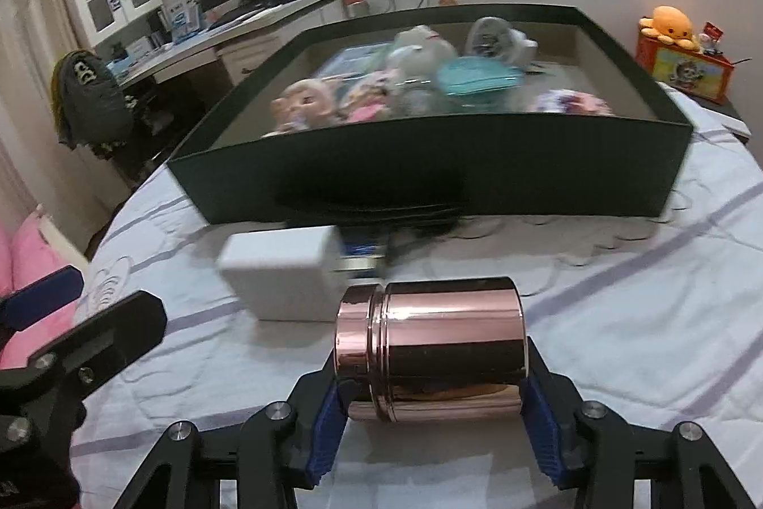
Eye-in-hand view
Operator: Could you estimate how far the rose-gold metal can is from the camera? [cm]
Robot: 9.0cm.
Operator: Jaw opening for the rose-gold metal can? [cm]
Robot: 5.3cm.
